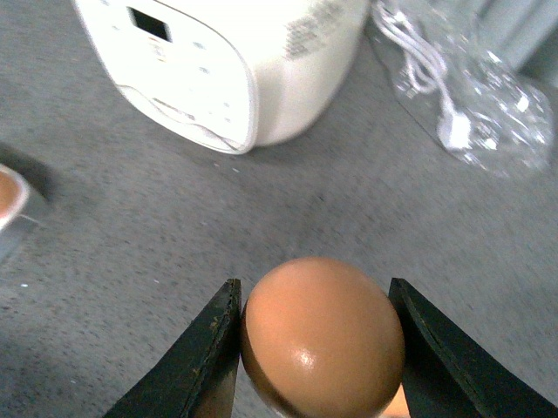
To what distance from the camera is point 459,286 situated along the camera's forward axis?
294mm

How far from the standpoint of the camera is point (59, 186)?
312 millimetres

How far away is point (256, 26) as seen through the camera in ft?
0.610

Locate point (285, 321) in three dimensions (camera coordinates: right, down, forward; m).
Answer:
(0.001, 0.025, 0.080)

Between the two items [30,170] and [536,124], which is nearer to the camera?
[30,170]

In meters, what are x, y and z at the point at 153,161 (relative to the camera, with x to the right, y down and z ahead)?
(-0.121, -0.050, 0.332)

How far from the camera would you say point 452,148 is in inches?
14.16

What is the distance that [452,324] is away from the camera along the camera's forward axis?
3.10 inches

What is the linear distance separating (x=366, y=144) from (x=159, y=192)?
209 mm

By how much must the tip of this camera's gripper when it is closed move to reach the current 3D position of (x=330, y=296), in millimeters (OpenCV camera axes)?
(4, -3, -18)

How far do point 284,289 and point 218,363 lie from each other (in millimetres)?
23

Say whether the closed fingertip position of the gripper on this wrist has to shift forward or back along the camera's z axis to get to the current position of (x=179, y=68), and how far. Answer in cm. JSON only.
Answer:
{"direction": "forward", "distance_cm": 14.0}

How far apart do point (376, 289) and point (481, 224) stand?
0.938 feet

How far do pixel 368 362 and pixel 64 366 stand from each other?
25.9 cm

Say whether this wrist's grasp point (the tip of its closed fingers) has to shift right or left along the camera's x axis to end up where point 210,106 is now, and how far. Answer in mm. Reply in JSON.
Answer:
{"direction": "left", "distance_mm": 60}

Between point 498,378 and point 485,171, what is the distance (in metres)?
0.340

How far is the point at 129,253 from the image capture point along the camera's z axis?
28.9 centimetres

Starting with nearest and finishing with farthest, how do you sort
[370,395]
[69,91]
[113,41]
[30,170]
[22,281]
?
[370,395] < [113,41] < [22,281] < [30,170] < [69,91]

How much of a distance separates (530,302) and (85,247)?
14.89 inches

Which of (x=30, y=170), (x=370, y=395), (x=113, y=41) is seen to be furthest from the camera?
(x=30, y=170)

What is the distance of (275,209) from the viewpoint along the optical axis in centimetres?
31.6

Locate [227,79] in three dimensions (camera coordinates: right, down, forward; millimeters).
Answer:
(-34, -87, 226)

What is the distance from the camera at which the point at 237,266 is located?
11.40 inches

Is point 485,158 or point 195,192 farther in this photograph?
point 485,158

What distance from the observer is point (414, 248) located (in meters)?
0.307

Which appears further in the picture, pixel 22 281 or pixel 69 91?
pixel 69 91

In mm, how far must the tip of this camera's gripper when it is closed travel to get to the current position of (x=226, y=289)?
24
